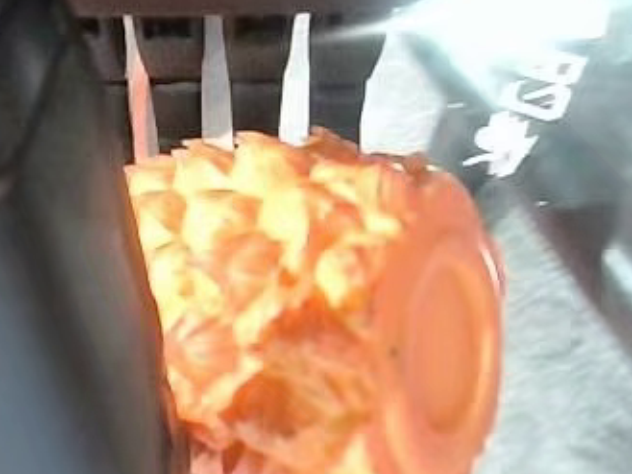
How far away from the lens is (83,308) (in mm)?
58

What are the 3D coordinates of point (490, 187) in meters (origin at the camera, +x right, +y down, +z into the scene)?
(0.071, -0.022, 0.264)

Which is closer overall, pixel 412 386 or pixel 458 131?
pixel 412 386

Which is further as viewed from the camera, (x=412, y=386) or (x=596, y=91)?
(x=596, y=91)

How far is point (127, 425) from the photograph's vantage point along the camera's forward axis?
0.225 ft

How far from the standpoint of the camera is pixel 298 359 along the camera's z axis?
102mm

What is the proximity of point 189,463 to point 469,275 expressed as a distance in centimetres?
6.9

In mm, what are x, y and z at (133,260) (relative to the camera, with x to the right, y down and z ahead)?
(-21, 3, 66)

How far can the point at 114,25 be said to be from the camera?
0.360 ft

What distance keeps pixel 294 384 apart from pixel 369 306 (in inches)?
0.73

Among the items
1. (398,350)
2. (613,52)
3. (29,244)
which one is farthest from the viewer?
(613,52)

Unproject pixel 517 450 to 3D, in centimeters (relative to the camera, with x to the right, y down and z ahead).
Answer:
(7.9, 8.6, 27.4)

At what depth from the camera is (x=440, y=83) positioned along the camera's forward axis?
269 millimetres

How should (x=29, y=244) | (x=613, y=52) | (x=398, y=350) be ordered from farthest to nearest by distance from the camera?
(x=613, y=52) > (x=398, y=350) > (x=29, y=244)

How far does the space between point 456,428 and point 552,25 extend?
177 mm

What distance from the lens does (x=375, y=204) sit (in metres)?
0.113

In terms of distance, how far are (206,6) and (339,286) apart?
2.08 inches

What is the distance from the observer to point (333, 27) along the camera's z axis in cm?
11.2

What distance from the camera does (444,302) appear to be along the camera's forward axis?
0.408 feet

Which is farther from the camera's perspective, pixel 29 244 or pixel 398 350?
pixel 398 350

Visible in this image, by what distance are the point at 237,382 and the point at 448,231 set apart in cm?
5.3

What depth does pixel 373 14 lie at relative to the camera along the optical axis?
0.320 feet

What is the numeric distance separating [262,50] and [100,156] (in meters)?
0.079
